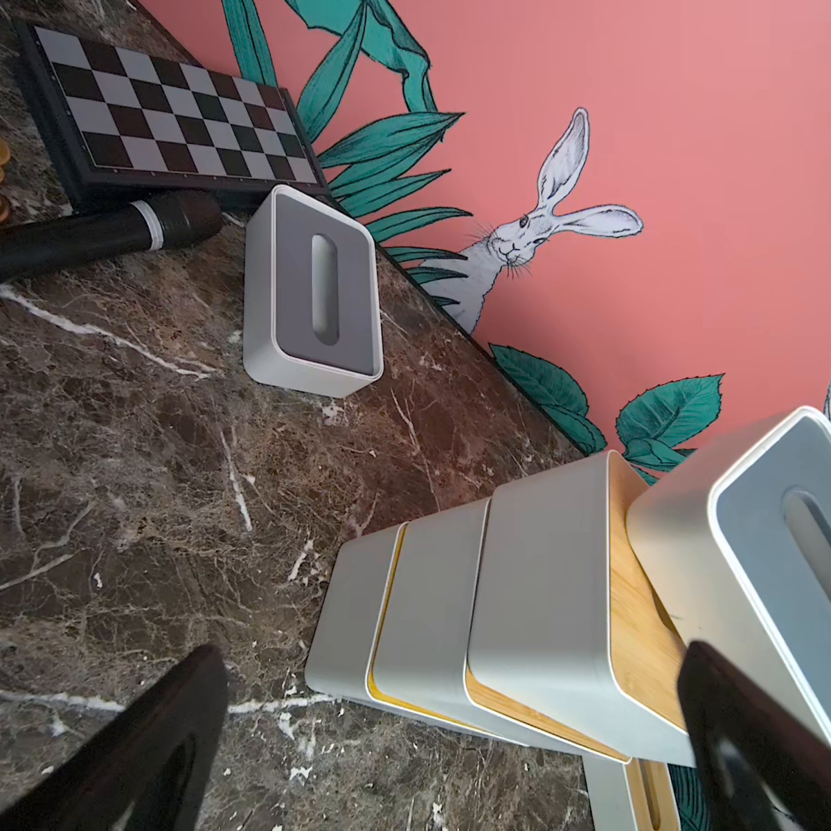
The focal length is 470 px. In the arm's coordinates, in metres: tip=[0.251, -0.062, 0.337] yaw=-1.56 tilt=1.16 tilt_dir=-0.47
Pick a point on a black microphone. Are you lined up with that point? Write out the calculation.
Black microphone: at (32, 248)
Spot straight below the gripper: (74, 665)
Offset right in the image: about -0.102 m
Offset up in the image: about 0.238 m
Image right, in the arm's axes = (cos(yaw), sin(yaw)) = (cos(-1.56), sin(-1.56)) = (0.011, -1.000)
Image up, in the arm's axes = (-sin(yaw), cos(yaw)) = (1.000, 0.011)
Move = offset right * image right + offset up * image up = -0.102 * (0.011, -1.000) + 0.238 * (1.000, 0.011) = (0.237, 0.105) m
Goal = tip + move = (0.251, -0.062) + (0.237, 0.105) = (0.488, 0.043) m
Length of the move = sqrt(0.237^2 + 0.105^2) = 0.259 m
Lined up (within 0.02 m)? 0.259 >= 0.02, so no
